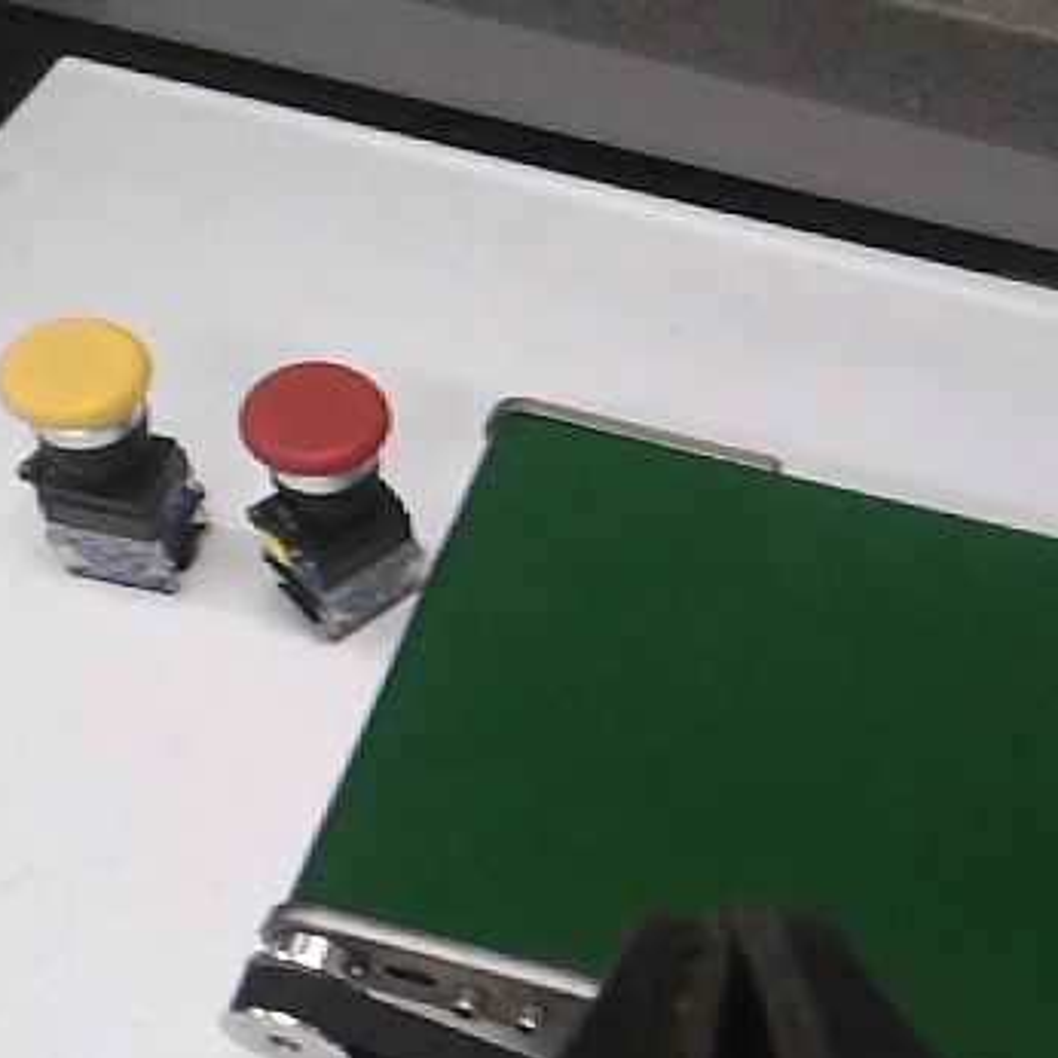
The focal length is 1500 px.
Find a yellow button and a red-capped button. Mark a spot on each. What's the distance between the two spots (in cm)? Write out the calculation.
Yellow button: at (68, 374), depth ≈ 38.5 cm
Red-capped button: at (313, 414), depth ≈ 38.7 cm
Offset in the image plane ≈ 6.2 cm
Depth offset = 38.7 - 38.5 = 0.2 cm
Total distance = √(offset in the image plane² + depth offset²) = √(6.2² + 0.2²) = 6.2 cm
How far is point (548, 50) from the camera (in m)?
0.529
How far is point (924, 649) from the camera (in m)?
0.366
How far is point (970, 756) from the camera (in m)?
0.350
